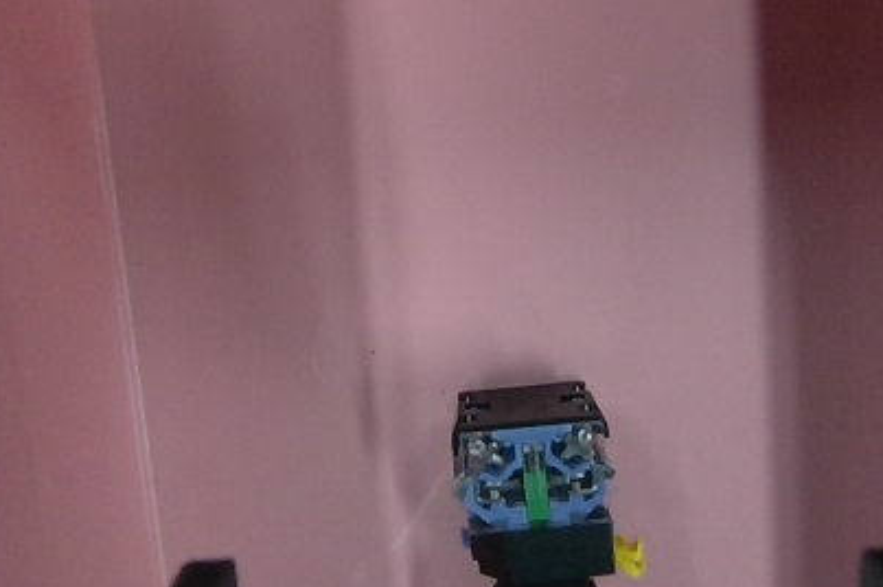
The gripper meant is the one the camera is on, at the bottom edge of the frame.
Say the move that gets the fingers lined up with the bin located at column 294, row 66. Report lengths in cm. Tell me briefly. Roughly 5.3 centimetres left and 8.3 centimetres up.
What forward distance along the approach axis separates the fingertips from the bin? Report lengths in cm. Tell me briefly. Approx. 8.9 centimetres.
